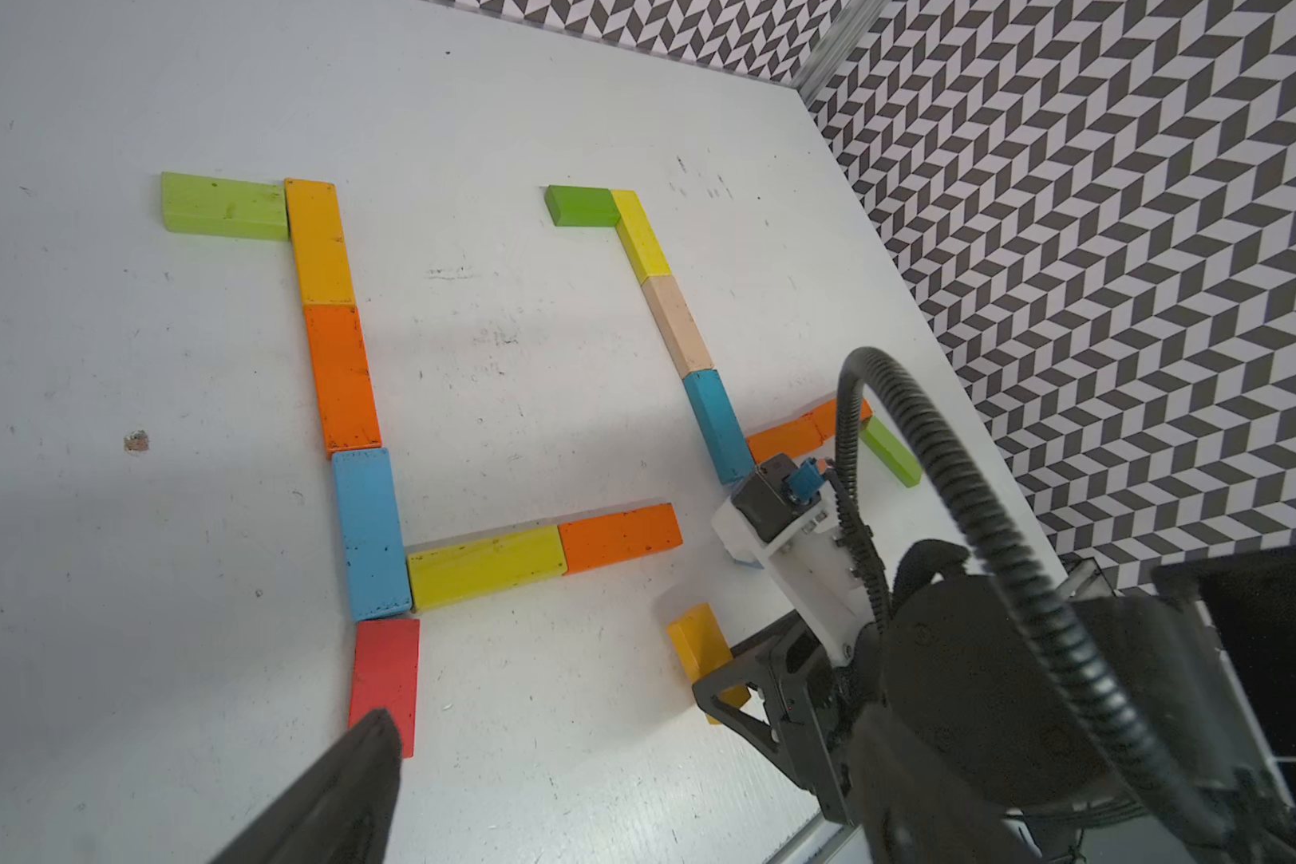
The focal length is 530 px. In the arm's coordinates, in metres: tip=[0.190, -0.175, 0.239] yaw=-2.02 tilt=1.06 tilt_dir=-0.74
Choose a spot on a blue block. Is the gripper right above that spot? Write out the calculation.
Blue block: at (362, 470)
Spot straight below the gripper: (401, 733)
Offset right in the image ≈ -0.043 m
Offset up in the image ≈ 0.118 m
Image right, in the arm's axes = (cos(yaw), sin(yaw)) = (cos(-2.02), sin(-2.02)) = (-0.434, -0.901)
Image up, in the arm's axes = (-sin(yaw), cos(yaw)) = (0.901, -0.434)
Move = offset right × image right + offset up × image up = -0.043 × (-0.434, -0.901) + 0.118 × (0.901, -0.434) = (0.125, -0.012) m
New position = tip + move = (0.190, -0.175) + (0.125, -0.012) = (0.315, -0.187) m
Length of the move = √(0.125² + (-0.012)²) = 0.126 m
Lined up (within 0.02 m)? 0.126 ≥ 0.02, so no
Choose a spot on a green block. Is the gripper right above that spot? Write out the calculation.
Green block: at (214, 207)
Spot straight below the gripper: (401, 733)
Offset right in the image ≈ -0.153 m
Offset up in the image ≈ 0.254 m
Image right, in the arm's axes = (cos(yaw), sin(yaw)) = (cos(-2.02), sin(-2.02)) = (-0.434, -0.901)
Image up, in the arm's axes = (-sin(yaw), cos(yaw)) = (0.901, -0.434)
Move = offset right × image right + offset up × image up = -0.153 × (-0.434, -0.901) + 0.254 × (0.901, -0.434) = (0.295, 0.028) m
New position = tip + move = (0.190, -0.175) + (0.295, 0.028) = (0.485, -0.147) m
Length of the move = √(0.295² + 0.028²) = 0.296 m
Lined up (within 0.02 m)? 0.296 ≥ 0.02, so no
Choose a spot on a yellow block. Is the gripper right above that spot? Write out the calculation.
Yellow block: at (458, 573)
Spot straight below the gripper: (401, 733)
Offset right in the image ≈ 0.017 m
Offset up in the image ≈ 0.074 m
Image right, in the arm's axes = (cos(yaw), sin(yaw)) = (cos(-2.02), sin(-2.02)) = (-0.434, -0.901)
Image up, in the arm's axes = (-sin(yaw), cos(yaw)) = (0.901, -0.434)
Move = offset right × image right + offset up × image up = 0.017 × (-0.434, -0.901) + 0.074 × (0.901, -0.434) = (0.059, -0.047) m
New position = tip + move = (0.190, -0.175) + (0.059, -0.047) = (0.249, -0.222) m
Length of the move = √(0.059² + (-0.047)²) = 0.075 m
Lined up (within 0.02 m)? 0.075 ≥ 0.02, so no
